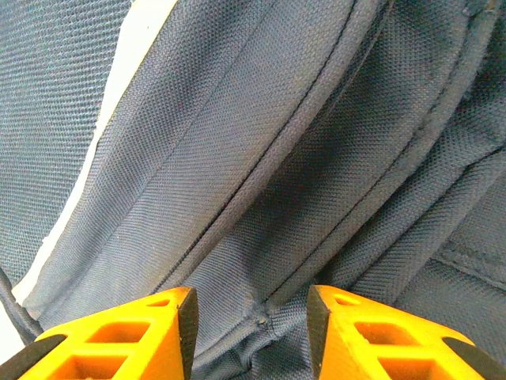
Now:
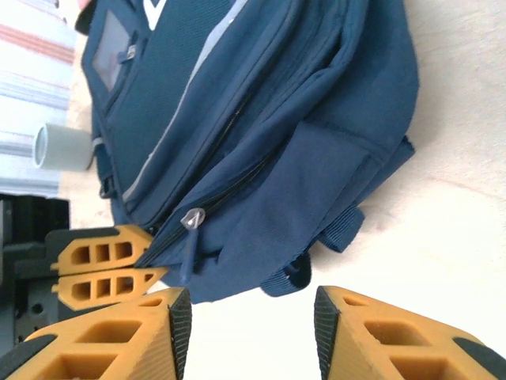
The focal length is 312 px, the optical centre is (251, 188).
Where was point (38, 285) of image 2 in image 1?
out of view
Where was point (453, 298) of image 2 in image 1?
out of view
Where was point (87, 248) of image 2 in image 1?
out of view
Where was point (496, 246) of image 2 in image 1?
out of view
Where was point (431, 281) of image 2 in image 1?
out of view
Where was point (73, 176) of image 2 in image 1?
out of view
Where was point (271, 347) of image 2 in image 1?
out of view
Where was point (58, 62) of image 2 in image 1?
out of view
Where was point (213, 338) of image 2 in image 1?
out of view
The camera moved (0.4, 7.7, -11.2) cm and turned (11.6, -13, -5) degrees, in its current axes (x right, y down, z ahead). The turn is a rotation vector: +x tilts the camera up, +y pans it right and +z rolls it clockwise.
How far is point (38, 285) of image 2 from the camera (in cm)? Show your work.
Same point in image 1: out of view, so can't triangulate
Estimated depth ≈ 17.7 cm
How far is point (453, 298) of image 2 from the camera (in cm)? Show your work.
Same point in image 1: out of view, so can't triangulate
Estimated depth ≈ 17.4 cm
